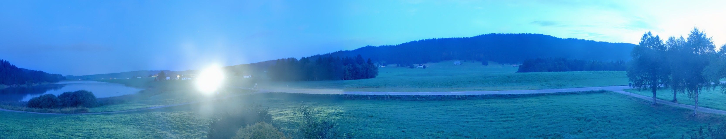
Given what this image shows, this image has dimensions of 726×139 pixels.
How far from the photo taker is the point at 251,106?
14171mm

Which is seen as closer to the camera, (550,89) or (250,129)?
(250,129)

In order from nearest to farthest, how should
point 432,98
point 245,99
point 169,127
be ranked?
point 169,127
point 245,99
point 432,98

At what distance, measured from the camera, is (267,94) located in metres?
42.5

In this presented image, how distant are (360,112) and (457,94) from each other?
12.5m

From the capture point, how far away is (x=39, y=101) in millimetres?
38700

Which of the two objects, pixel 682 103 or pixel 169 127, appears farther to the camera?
pixel 682 103

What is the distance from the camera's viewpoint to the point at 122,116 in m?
27.8

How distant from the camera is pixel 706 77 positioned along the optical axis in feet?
82.2

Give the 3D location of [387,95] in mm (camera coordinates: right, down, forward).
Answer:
(2007, 2229, 38227)

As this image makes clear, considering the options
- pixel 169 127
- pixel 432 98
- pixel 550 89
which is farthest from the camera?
pixel 550 89

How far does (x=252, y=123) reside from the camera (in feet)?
40.7

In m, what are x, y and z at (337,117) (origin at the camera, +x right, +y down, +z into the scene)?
(-1.64, 2.91, 26.58)

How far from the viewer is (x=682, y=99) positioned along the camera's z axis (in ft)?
109

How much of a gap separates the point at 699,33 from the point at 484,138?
57.4ft

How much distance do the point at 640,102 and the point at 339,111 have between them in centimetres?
2117

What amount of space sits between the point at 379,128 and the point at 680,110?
18.0 m

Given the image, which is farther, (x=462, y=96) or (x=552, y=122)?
(x=462, y=96)

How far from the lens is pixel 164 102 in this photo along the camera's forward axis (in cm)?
3828

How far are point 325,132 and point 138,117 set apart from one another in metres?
16.7

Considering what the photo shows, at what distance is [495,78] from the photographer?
62.4m

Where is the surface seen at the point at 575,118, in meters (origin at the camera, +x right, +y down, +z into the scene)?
(12.31, 2.89, 26.38)

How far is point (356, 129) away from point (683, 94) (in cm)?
2719
